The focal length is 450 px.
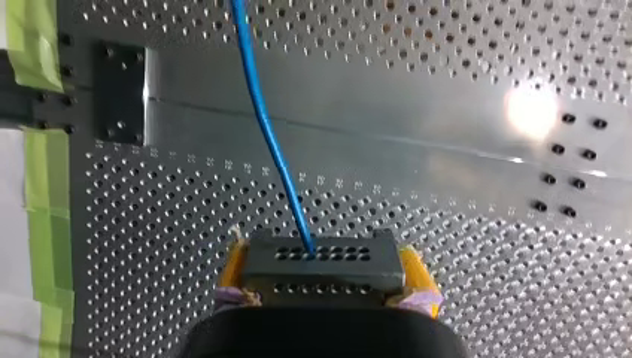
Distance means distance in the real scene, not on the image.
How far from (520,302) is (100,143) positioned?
48.6 cm

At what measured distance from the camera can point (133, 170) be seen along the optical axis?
488mm

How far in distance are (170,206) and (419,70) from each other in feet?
0.978

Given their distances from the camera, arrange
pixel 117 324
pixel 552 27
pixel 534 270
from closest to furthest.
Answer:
pixel 552 27, pixel 534 270, pixel 117 324

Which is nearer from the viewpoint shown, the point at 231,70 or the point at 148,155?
the point at 231,70

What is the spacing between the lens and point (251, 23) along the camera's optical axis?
1.412 ft

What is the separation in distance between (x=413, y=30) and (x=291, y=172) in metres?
0.183

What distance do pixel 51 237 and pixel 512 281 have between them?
1.705ft

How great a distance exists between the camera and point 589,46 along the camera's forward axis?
1.356 feet

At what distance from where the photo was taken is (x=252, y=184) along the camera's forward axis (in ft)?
1.577

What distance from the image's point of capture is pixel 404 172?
0.462m

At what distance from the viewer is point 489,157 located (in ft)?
1.478

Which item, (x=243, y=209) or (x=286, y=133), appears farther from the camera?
(x=243, y=209)

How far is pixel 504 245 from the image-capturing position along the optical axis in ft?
1.565

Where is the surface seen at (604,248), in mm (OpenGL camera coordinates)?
(298, -59, -469)

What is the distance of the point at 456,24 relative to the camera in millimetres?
416

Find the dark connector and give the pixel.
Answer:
(321, 261)

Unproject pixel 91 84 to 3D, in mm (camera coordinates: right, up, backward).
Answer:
(-231, 110, -460)
